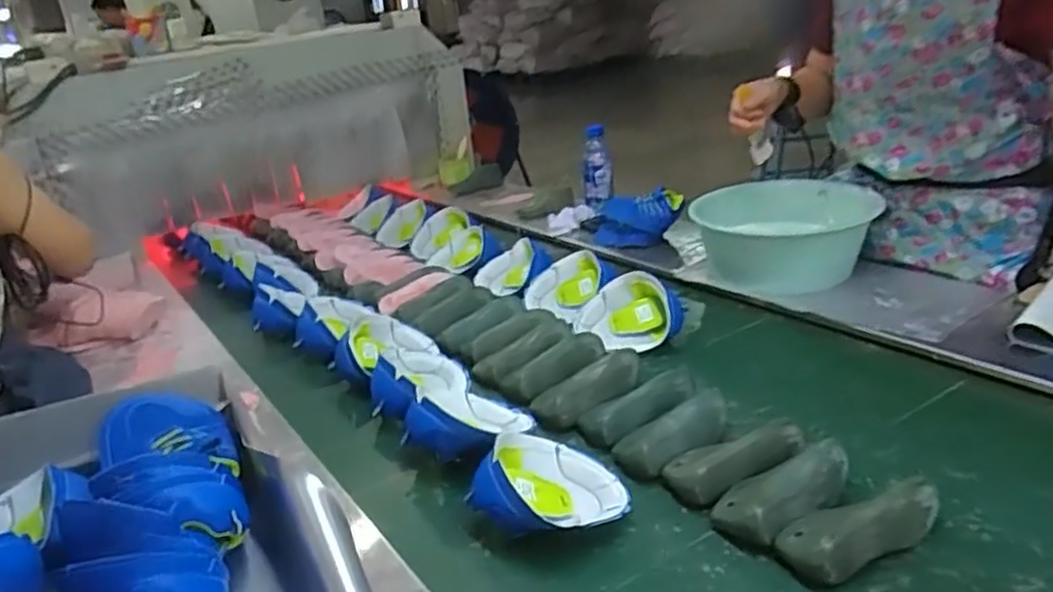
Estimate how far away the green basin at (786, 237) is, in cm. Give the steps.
Opposite edges: (687, 209), (886, 207)
True size ≈ 37.1 cm
Size in pixels = √((886 − 687)² + (209 − 207)²) = 199 px
Focal length ≈ 730 px
Depth = focal length × true size ÷ size in pixels = 730 × 37.1 ÷ 199 = 136.1 cm
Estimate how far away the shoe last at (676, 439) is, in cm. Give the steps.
Opposite edges: (621, 469), (726, 405)
True size ≈ 15.5 cm
Size in pixels = √((726 − 621)² + (469 − 405)²) = 123 px
Depth = focal length × true size ÷ size in pixels = 730 × 15.5 ÷ 123 = 92.0 cm
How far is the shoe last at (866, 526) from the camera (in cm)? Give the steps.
Opposite edges: (777, 556), (938, 499)
True size ≈ 17.1 cm
Size in pixels = √((938 − 777)² + (556 − 499)²) = 171 px
Depth = focal length × true size ÷ size in pixels = 730 × 17.1 ÷ 171 = 73.0 cm
